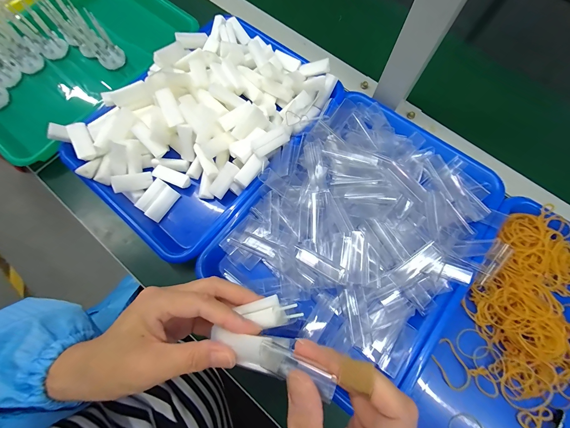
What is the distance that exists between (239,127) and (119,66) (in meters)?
0.261

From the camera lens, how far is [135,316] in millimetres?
193

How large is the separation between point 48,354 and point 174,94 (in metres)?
0.298

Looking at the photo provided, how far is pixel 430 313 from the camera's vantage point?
0.904ft

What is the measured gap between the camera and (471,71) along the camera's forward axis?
92.3cm

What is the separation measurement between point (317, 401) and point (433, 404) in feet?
0.656

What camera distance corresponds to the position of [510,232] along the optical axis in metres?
0.308

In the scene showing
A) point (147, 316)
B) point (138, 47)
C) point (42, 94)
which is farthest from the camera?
point (138, 47)

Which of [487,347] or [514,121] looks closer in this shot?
[487,347]

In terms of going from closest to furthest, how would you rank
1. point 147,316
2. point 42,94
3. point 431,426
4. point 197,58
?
point 147,316 < point 431,426 < point 197,58 < point 42,94

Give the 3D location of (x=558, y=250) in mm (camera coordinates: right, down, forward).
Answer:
(324, 43, 303)

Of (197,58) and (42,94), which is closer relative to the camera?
(197,58)

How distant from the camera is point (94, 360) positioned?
0.189m

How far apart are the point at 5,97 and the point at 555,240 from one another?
0.765 m

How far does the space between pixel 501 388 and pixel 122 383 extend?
1.185ft

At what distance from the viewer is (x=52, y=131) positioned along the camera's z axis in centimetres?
31.4

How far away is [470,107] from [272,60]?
3.152 ft

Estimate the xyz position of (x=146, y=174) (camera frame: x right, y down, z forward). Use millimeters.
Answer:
(-180, -52, 333)

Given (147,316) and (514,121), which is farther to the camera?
(514,121)

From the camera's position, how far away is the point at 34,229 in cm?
117.9

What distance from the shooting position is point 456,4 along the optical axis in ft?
0.808

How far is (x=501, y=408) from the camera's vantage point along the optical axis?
27.0 centimetres

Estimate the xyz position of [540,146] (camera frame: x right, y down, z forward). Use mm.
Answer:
(876, -230, 878)
